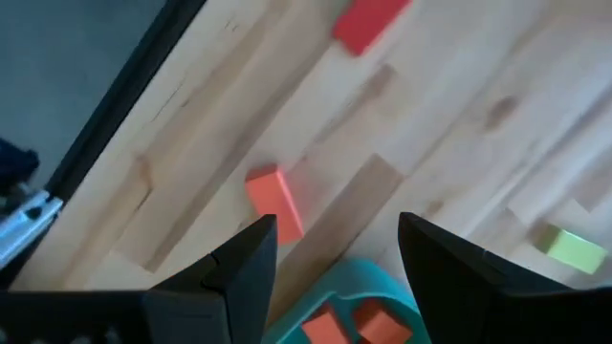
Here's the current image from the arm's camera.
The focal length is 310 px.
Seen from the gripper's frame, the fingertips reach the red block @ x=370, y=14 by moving 1.4 inches to the right, 3.4 inches up and 6.7 inches forward.
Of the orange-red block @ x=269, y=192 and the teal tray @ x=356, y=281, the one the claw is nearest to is the orange-red block.
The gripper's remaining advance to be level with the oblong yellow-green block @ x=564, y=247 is 6.7 inches.
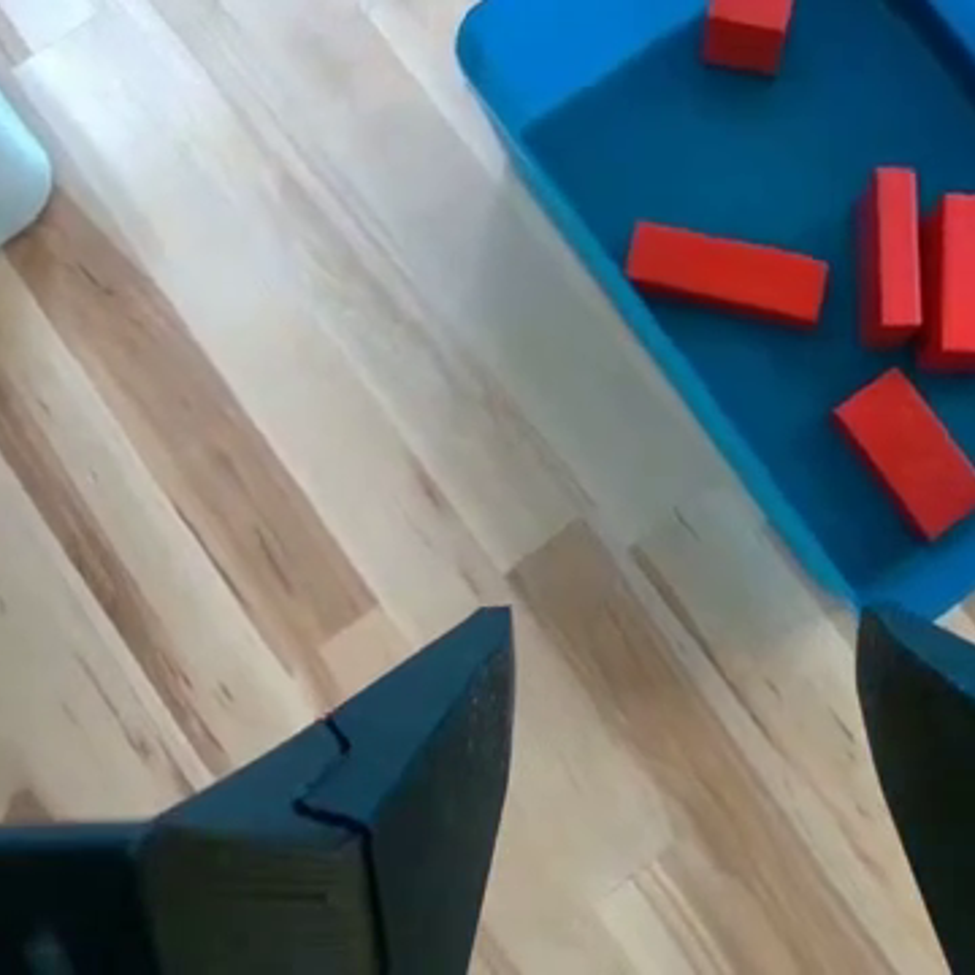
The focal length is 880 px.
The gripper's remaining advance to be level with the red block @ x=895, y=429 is 8.7 inches.
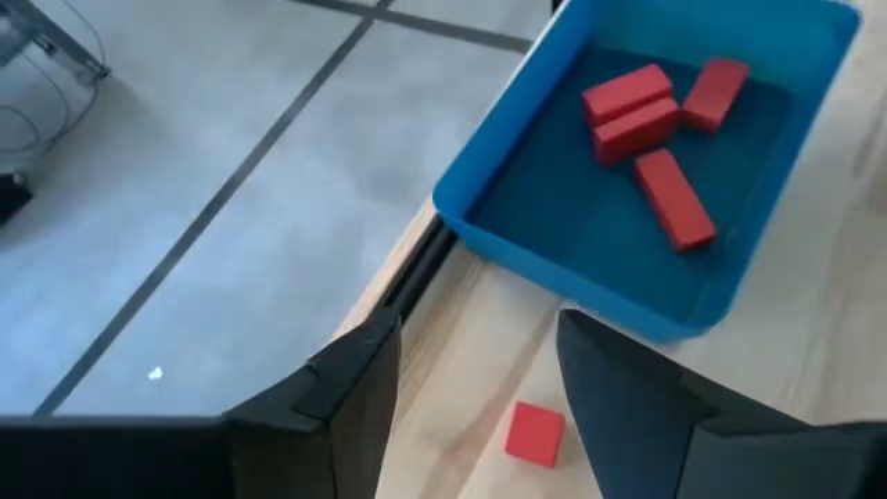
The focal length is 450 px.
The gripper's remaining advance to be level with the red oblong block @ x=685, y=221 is 7.7 inches.
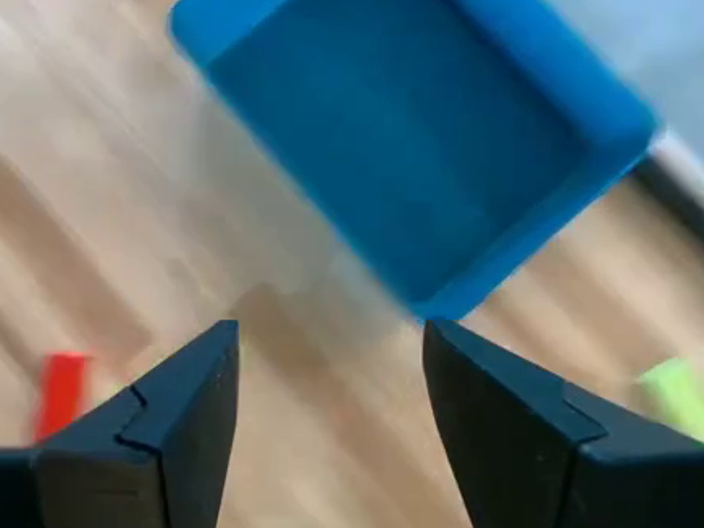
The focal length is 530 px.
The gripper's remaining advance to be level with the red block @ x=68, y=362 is 8.1 inches.
